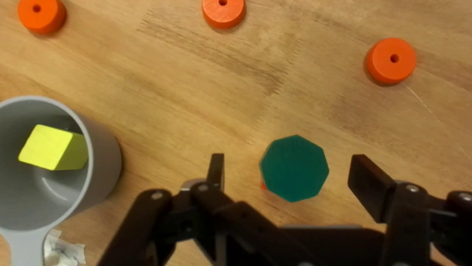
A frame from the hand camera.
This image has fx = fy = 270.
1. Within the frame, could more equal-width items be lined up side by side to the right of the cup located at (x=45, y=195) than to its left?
yes
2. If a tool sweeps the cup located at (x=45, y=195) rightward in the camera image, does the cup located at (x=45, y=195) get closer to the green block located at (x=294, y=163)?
yes
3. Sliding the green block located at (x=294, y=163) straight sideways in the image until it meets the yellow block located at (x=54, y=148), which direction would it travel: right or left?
left
